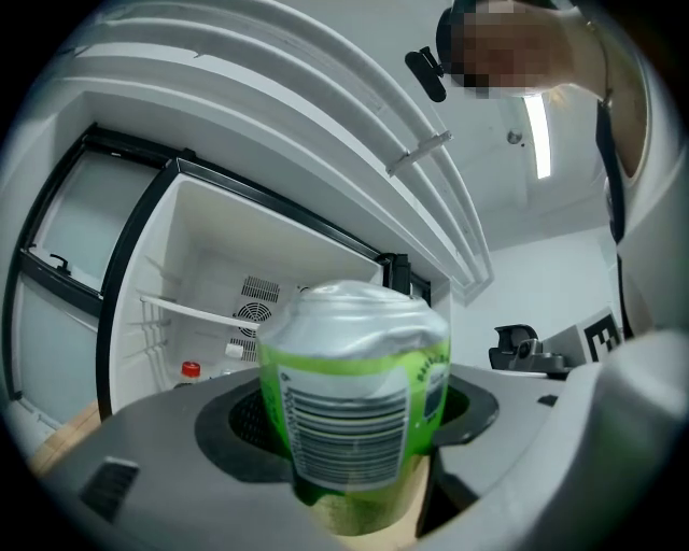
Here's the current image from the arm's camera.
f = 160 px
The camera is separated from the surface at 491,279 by 2061 mm.
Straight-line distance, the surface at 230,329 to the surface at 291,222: 273 mm.
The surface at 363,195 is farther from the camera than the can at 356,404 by 955 mm.
